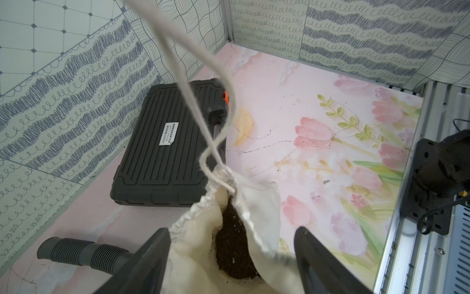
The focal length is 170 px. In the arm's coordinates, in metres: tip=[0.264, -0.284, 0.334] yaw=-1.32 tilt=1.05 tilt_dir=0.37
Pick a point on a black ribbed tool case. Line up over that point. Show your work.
Black ribbed tool case: at (159, 177)
Going straight down, the gripper lands at: (261, 250)
Gap right in the image ≈ -0.226 m
Gap up in the image ≈ 0.142 m
Image right, in the arm's axes = (cos(yaw), sin(yaw)) = (cos(-1.32), sin(-1.32)) = (0.248, -0.969)
Image up, in the arm's axes = (-sin(yaw), cos(yaw)) = (0.969, 0.248)
Move = gap right * image right + gap up * image up = -0.226 * (0.248, -0.969) + 0.142 * (0.969, 0.248) = (0.082, 0.254) m
New position = tip + move = (0.264, -0.284) + (0.082, 0.254) = (0.346, -0.030) m
Length of the move = sqrt(0.082^2 + 0.254^2) = 0.267 m
Lined up already (within 0.02 m)? 0.267 >= 0.02, so no
